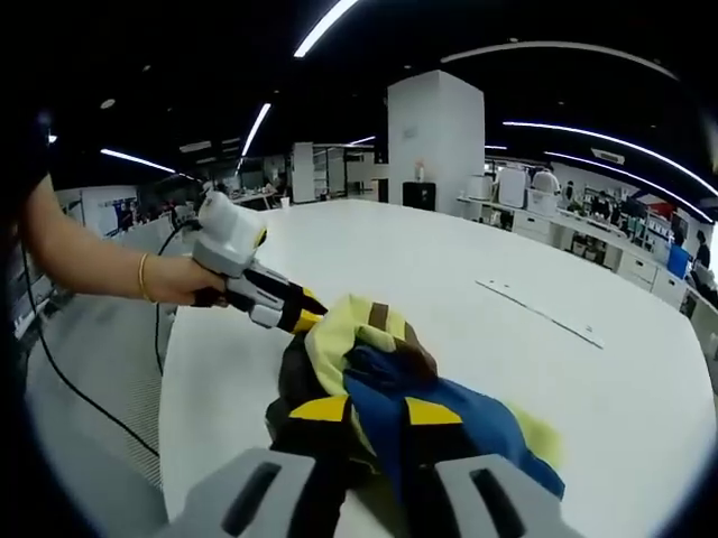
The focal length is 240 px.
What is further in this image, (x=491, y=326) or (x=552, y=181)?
(x=552, y=181)

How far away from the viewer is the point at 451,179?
99.88 inches

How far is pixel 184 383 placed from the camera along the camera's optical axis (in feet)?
0.694

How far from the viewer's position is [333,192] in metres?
5.945

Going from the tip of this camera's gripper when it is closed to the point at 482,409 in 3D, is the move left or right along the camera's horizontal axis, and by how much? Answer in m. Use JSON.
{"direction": "right", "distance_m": 0.074}

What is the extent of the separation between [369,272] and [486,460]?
1.517ft

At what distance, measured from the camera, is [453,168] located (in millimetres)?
2503

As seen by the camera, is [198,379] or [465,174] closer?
[198,379]

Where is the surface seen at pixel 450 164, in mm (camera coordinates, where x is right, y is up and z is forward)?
(955, 1497, 2464)

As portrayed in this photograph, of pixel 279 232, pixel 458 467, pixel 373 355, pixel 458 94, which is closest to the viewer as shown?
pixel 458 467

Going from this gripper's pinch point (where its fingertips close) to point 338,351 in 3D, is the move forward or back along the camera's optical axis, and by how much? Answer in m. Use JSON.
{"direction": "forward", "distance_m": 0.042}

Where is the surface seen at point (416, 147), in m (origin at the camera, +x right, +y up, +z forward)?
(0.572, 1.771, 2.561)

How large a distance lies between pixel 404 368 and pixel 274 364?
0.165m

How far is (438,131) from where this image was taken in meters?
2.249

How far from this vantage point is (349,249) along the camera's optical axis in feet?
2.122

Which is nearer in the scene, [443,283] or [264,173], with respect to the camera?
[443,283]

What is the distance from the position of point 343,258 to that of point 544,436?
54.1cm

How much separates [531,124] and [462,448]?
5.525 m

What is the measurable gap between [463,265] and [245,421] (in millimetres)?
539

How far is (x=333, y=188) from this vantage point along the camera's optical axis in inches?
232.98

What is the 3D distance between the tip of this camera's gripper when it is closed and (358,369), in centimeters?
4.5

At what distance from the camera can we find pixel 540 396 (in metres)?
0.199

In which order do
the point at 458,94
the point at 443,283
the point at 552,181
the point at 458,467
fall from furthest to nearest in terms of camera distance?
the point at 552,181, the point at 458,94, the point at 443,283, the point at 458,467

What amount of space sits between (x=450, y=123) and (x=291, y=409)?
3100mm

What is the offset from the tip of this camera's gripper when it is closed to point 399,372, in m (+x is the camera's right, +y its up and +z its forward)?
(0.012, -0.013, 0.054)

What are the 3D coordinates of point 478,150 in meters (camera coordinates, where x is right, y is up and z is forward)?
(1.485, 1.908, 2.639)

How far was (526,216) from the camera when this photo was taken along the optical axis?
1813mm
